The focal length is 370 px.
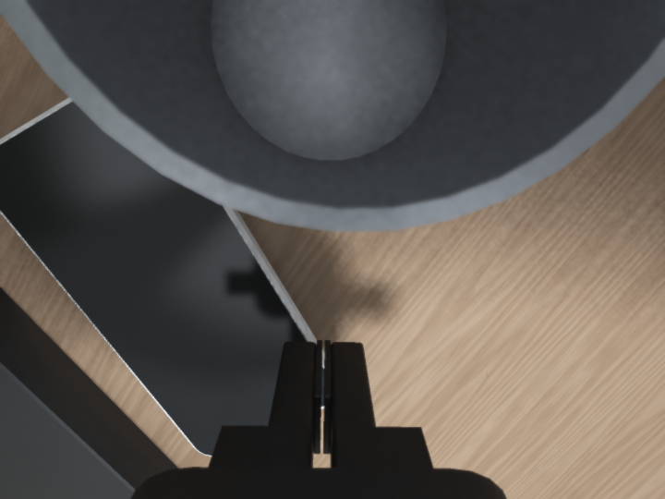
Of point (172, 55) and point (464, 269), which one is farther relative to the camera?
point (464, 269)

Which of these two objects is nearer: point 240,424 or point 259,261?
point 259,261

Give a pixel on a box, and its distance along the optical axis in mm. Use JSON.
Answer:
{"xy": [62, 423], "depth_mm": 141}

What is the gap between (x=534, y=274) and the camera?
0.16 metres

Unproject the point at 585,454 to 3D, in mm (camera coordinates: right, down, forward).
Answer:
(130, 105, 190)

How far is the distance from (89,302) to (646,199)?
0.23 m

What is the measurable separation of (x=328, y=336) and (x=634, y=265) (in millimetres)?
136

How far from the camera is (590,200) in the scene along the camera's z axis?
15.0cm

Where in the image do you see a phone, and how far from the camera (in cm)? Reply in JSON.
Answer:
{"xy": [152, 272], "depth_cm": 14.1}

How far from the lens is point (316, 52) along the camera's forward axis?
0.12 metres

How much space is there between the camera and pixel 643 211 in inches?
5.99

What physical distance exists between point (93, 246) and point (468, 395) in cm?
17.4

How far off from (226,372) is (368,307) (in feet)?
0.22

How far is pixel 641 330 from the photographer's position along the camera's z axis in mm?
169

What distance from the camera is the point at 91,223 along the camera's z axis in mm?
135

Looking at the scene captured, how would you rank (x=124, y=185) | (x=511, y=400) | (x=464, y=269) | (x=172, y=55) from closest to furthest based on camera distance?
(x=172, y=55), (x=124, y=185), (x=464, y=269), (x=511, y=400)

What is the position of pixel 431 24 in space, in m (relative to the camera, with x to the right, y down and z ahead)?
(0.034, -0.076, 0.125)

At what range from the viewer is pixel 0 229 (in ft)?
0.47

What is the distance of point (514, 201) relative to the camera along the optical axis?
14.8cm
